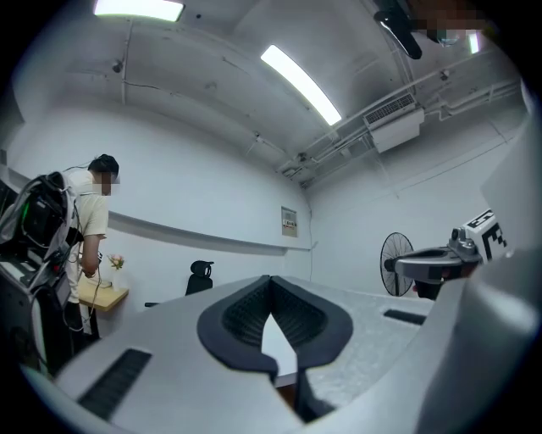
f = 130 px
Input: Depth estimate for the point at (220, 213), please. Use feet.
Output: 5.3
Input: Quick one: the point at (209, 269) nearer the lens than the point at (188, 189)? (yes/no)
Output: yes
Input: Could you check if the point at (334, 160) is closer to the camera than 20ft? (yes/no)
Output: yes
Input: The point at (284, 185) is how far from the point at (334, 160), in feet?
Output: 4.4
